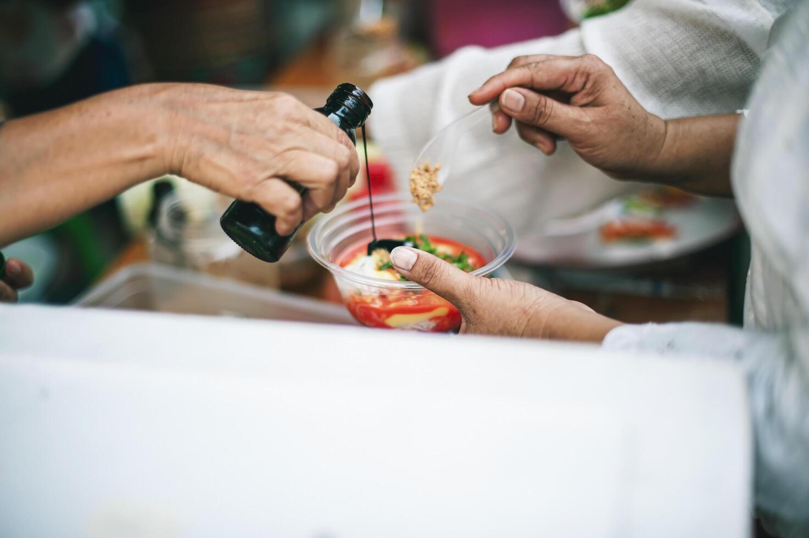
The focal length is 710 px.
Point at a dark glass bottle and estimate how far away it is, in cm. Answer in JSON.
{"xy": [261, 222], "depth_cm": 38.1}
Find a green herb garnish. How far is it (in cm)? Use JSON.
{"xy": [434, 251], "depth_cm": 46.0}
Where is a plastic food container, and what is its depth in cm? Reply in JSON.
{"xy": [205, 297], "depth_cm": 57.7}
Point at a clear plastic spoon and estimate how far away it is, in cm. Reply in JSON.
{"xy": [451, 143], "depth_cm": 50.3}
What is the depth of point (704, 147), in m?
0.485
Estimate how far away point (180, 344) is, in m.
0.333
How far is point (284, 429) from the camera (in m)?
0.315
